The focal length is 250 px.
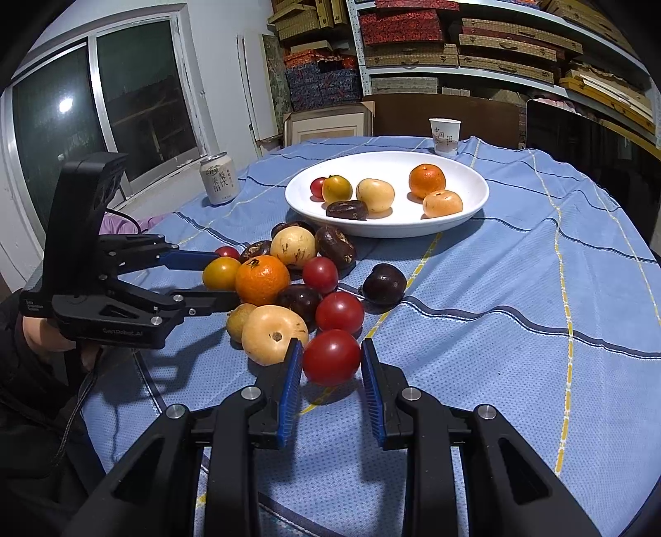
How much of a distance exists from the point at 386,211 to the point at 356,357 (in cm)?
20.2

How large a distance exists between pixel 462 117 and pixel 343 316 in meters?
1.389

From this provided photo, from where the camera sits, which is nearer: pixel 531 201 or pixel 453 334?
pixel 453 334

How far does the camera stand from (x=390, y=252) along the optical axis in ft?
0.771

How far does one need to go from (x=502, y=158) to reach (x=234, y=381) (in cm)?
66.2

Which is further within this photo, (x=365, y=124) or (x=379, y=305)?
(x=365, y=124)

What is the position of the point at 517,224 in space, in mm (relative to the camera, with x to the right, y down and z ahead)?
(220, -68, 238)

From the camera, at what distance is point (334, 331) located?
5.08 inches

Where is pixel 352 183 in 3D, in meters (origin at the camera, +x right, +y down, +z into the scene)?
(0.030, -0.147, 0.360)

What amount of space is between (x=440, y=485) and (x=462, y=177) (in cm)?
35.8

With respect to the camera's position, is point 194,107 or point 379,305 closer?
point 379,305

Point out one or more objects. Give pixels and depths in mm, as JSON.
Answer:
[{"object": "red tomato", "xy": [331, 357], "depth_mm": 117}]

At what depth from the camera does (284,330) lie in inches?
5.72

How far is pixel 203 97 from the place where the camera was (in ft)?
3.405

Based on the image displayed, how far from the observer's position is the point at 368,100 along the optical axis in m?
1.200

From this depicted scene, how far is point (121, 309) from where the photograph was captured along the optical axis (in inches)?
4.28

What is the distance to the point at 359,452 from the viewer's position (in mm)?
104

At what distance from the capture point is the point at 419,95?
3.440 feet
